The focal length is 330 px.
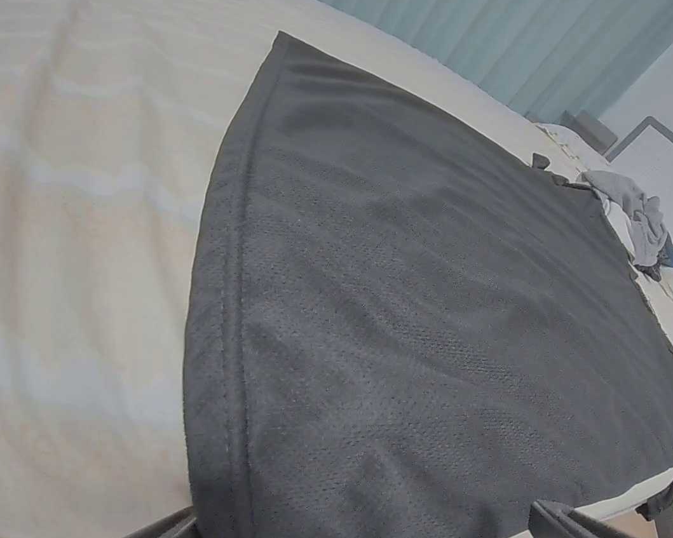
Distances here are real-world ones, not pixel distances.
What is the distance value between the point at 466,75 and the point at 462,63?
64 millimetres

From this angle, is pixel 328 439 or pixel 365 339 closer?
pixel 328 439

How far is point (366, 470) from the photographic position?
84 mm

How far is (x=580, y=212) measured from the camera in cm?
45.8

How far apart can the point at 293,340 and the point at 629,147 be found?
6.849ft

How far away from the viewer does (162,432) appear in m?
0.07

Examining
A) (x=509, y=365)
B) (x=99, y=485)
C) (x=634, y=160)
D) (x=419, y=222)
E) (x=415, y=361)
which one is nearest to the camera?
(x=99, y=485)

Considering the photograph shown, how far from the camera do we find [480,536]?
0.08 m

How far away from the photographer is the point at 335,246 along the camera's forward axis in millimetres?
136

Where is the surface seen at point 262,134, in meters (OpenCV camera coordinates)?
(-0.040, -0.073, 0.178)

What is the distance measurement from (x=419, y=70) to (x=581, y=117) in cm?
164.1

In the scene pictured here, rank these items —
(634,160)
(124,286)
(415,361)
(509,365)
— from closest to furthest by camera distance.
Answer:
1. (124,286)
2. (415,361)
3. (509,365)
4. (634,160)

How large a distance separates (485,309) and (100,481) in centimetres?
16.5

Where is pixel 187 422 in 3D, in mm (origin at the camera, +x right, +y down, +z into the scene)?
(-40, 38, 76)

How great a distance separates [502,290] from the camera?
172mm

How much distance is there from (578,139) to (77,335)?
176.2cm

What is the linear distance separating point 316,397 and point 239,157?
0.380 ft

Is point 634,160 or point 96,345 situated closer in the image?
point 96,345

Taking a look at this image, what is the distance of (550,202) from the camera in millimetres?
396

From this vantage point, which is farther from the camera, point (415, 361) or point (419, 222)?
point (419, 222)

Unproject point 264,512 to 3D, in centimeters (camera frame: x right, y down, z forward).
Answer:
(-2.1, 6.1, 7.0)

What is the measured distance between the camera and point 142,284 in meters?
0.10

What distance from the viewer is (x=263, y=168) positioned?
0.512 ft
